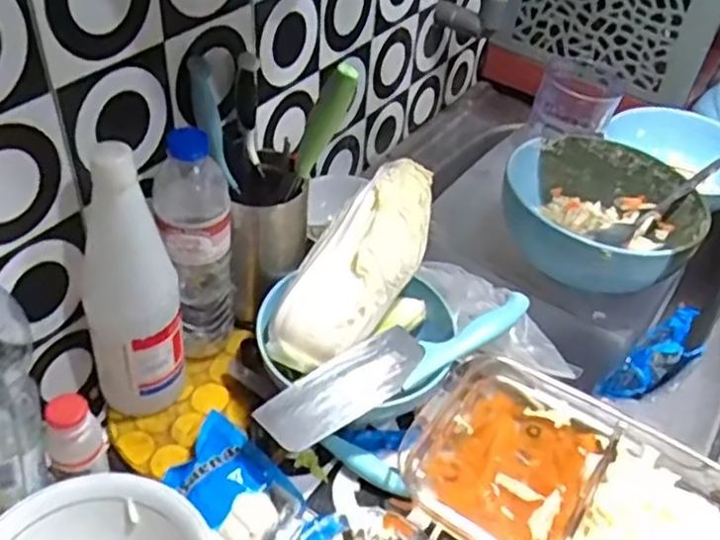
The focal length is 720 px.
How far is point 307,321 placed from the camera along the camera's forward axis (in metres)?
0.602

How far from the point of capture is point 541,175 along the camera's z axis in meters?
0.792

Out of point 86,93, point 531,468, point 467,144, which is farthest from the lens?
point 467,144

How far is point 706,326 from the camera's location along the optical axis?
2.671 ft

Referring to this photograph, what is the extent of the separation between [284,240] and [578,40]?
1.718 feet

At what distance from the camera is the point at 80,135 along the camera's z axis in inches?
19.56

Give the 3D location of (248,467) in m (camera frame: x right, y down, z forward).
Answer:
(-0.088, 0.157, 0.568)

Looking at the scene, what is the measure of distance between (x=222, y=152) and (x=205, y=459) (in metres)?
0.251

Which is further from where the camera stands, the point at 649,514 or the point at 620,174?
the point at 620,174

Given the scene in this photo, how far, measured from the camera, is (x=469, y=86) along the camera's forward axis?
3.317 ft

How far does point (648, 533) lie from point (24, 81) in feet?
1.800

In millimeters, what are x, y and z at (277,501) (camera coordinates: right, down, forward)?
(-65, 182, 561)

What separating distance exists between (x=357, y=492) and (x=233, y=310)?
209 millimetres

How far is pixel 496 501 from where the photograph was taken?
1.865ft

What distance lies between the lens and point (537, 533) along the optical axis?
551mm

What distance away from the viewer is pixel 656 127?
0.887m

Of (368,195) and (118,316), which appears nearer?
(118,316)

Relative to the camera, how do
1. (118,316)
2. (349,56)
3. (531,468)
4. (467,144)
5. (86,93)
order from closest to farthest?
(86,93) → (118,316) → (531,468) → (349,56) → (467,144)

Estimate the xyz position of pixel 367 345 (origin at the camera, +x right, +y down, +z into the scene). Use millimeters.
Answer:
(6, 64, 605)

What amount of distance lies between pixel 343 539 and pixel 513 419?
0.631ft

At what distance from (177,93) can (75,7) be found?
0.114 meters

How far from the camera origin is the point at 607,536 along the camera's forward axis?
1.827 feet

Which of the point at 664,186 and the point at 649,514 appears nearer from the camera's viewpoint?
the point at 649,514
